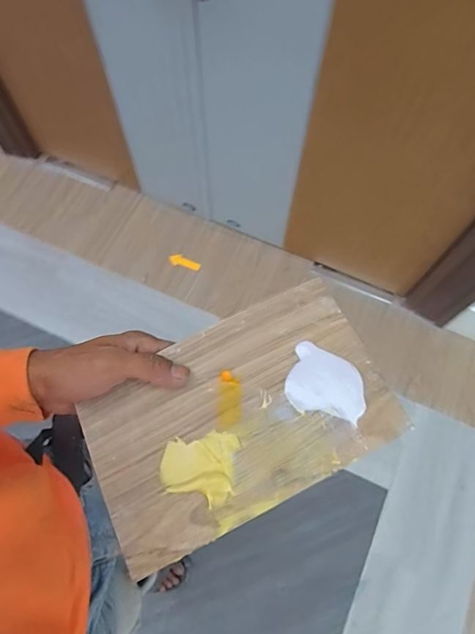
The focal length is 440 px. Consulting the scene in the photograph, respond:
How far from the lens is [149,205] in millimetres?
1921

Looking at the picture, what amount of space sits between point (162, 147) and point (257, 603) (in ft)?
5.432

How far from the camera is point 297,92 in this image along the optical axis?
4.640ft

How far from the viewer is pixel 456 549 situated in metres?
1.376

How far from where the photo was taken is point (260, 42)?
1.272 m

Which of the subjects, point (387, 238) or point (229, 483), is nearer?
point (229, 483)

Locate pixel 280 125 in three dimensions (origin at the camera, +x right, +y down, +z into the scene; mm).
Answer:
(149, -666, 1529)

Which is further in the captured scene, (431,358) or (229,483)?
(431,358)

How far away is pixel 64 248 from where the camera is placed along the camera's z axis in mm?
1929

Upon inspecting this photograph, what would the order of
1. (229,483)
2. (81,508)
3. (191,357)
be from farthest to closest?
(81,508)
(191,357)
(229,483)

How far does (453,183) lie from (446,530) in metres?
1.069

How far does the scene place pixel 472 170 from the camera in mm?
1071

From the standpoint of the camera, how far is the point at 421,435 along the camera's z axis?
1.539m

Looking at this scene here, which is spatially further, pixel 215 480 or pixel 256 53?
pixel 256 53

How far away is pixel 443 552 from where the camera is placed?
137.6 cm

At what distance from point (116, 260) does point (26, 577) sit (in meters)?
1.637

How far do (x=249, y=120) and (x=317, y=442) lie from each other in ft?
4.706

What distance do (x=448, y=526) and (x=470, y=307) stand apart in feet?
2.347

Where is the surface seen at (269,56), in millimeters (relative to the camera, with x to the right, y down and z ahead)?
(95, -776, 1314)

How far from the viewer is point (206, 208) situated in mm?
1848

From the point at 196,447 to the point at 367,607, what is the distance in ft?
4.362

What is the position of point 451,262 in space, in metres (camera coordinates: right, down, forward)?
(0.660, -0.169, 1.358)

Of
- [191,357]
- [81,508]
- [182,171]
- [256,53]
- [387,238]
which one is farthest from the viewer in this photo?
[182,171]
